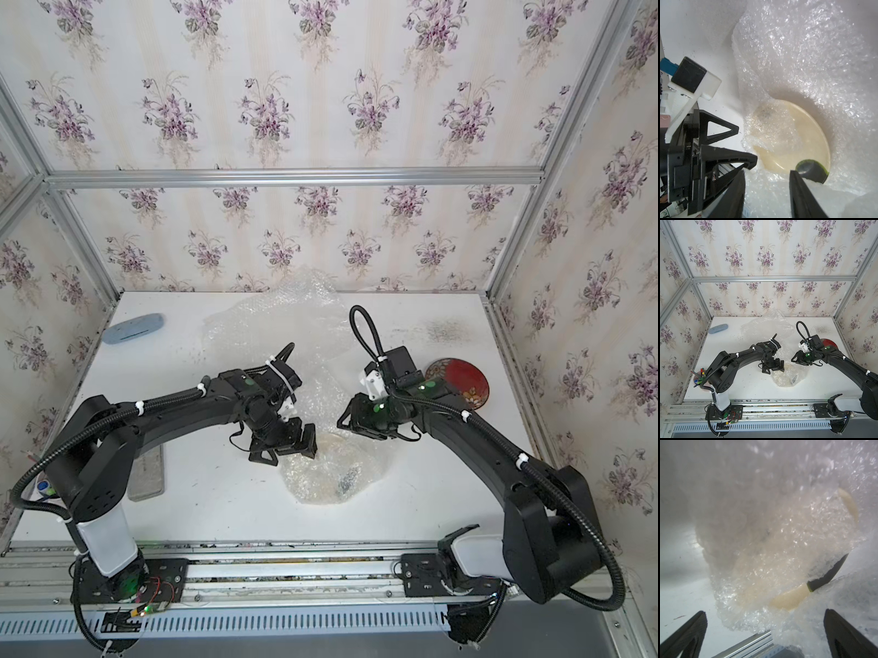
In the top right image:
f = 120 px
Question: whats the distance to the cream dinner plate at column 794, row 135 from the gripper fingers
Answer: Around 12.3 cm.

